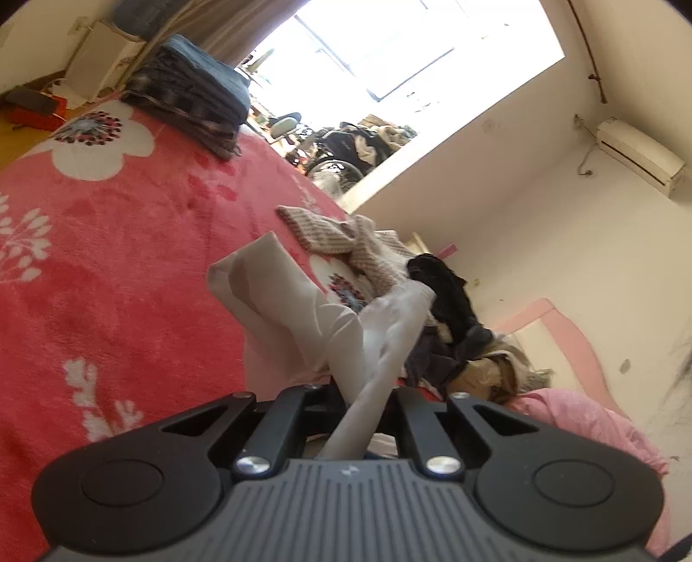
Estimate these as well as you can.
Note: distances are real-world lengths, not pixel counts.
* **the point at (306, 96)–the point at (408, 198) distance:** 63 inches
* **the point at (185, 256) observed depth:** 13 inches
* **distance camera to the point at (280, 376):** 5 inches
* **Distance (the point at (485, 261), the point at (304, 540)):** 93 inches
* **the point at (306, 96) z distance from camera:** 104 inches
